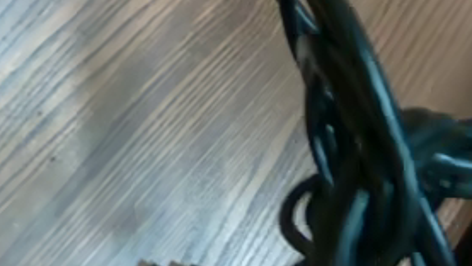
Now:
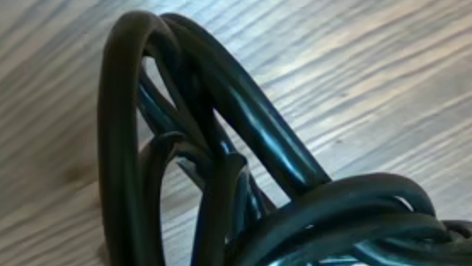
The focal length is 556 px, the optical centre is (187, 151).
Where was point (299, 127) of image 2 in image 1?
[6, 159]
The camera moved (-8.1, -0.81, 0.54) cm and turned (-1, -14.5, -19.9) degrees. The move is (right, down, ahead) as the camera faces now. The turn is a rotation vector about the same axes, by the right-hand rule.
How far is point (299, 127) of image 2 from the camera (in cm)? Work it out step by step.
Match in image 1: (6, 159)
Lens distortion: small
Corrected for the turn = (6, 159) rotated by (1, 14.5, 19.9) degrees = (159, 114)
Shift in x = 159 - 299 = -140 px
Pixels from centre = 159 - 187 = -28 px
Depth = (focal length * move right - pixels from centre * move ahead) / shift = (556 * (-8.1) - (-28) * 0.54) / (-140) = (-4503.6 - (-15.12)) / (-140) = -4488.48 / (-140) = 32.1 cm
